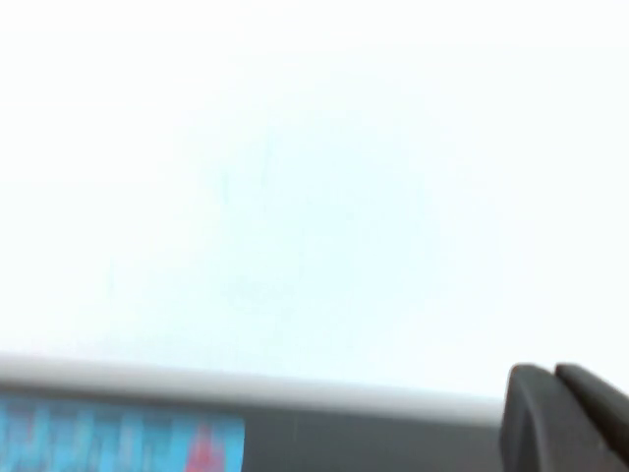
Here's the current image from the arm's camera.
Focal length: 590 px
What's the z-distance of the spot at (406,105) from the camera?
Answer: The distance from the camera to the spot at (406,105) comes out to 0.570 m.
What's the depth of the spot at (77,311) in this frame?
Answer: The camera sees the spot at (77,311) at a depth of 0.636 m.
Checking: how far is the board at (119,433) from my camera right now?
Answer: The board at (119,433) appears at a camera distance of 0.544 m.
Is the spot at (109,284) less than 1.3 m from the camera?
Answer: yes
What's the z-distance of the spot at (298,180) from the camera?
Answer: The camera is separated from the spot at (298,180) by 0.591 m.
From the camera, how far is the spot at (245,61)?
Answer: From where the picture was taken, the spot at (245,61) is about 0.569 m away.
